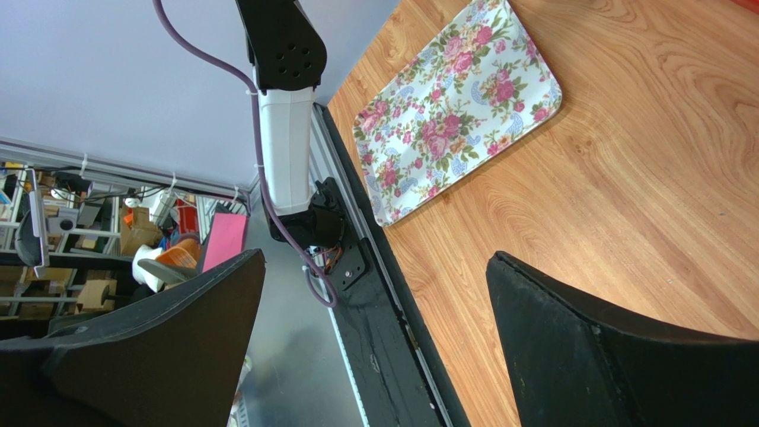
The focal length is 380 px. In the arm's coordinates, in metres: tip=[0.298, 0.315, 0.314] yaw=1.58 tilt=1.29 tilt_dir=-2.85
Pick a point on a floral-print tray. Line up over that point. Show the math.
Floral-print tray: at (475, 92)
Going straight down, the gripper lands at: (599, 294)
Error right in the picture ≈ -0.101 m
Error up in the picture ≈ 0.260 m
Picture right, in the arm's axes = (cos(yaw), sin(yaw)) = (cos(1.58), sin(1.58)) = (-0.009, 1.000)
Picture up, in the arm's axes = (-sin(yaw), cos(yaw)) = (-1.000, -0.009)
Move = error right × picture right + error up × picture up = -0.101 × (-0.009, 1.000) + 0.260 × (-1.000, -0.009) = (-0.259, -0.103) m
New position = tip + move = (0.298, 0.315) + (-0.259, -0.103) = (0.039, 0.212) m
Length of the move = √((-0.259)² + (-0.103)²) = 0.279 m
Lined up before moving (within 0.02 m)? 0.279 ≥ 0.02, so no
